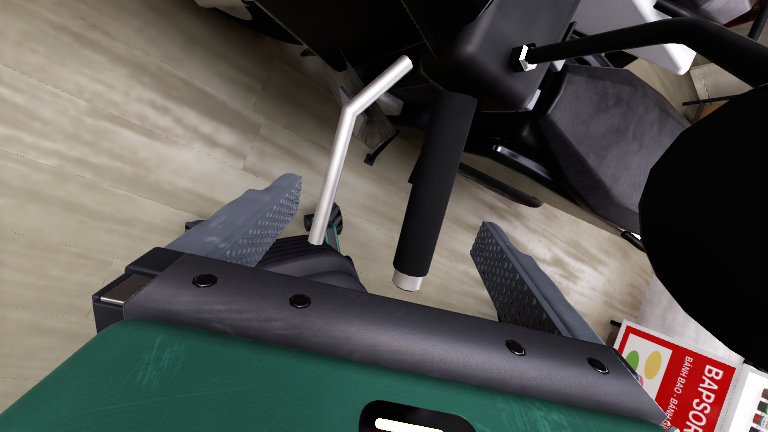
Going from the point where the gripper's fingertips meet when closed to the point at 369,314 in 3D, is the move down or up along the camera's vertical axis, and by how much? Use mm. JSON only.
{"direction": "down", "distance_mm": 22}

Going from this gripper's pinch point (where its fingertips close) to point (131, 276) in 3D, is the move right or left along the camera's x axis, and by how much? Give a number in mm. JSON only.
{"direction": "left", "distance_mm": 66}

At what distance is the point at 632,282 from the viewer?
233.0 cm

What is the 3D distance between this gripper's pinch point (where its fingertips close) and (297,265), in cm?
44.2

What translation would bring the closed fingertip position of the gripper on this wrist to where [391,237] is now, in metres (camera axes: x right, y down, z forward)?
(0.029, 0.092, 1.111)

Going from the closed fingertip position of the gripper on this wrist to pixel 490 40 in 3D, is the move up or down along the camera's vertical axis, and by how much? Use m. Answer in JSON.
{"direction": "up", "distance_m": 0.116}

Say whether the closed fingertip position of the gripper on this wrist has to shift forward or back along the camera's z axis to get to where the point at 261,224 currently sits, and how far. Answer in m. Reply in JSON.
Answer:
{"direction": "back", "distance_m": 0.063}

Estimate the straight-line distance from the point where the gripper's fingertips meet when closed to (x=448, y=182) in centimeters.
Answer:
8.4

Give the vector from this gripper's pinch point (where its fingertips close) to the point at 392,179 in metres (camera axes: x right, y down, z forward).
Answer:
(0.032, -0.152, 1.074)

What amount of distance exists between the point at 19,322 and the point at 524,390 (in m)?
1.277

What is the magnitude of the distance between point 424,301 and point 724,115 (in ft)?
4.620

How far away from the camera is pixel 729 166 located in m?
0.094

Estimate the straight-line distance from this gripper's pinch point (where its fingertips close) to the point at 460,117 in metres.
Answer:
0.104

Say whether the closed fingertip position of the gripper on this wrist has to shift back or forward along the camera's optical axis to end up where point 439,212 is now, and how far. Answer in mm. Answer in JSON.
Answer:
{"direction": "forward", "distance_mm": 69}

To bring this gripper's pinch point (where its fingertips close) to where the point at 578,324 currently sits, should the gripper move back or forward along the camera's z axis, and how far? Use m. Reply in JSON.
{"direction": "back", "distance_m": 0.081}

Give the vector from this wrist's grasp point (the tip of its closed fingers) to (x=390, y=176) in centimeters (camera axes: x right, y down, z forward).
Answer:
(2.3, -16.4, 106.8)

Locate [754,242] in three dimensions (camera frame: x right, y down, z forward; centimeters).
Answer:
(11.7, 0.8, 9.5)

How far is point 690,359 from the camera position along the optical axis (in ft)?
5.983

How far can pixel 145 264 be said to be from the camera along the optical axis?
0.257 ft

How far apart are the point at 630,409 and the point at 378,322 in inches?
2.14
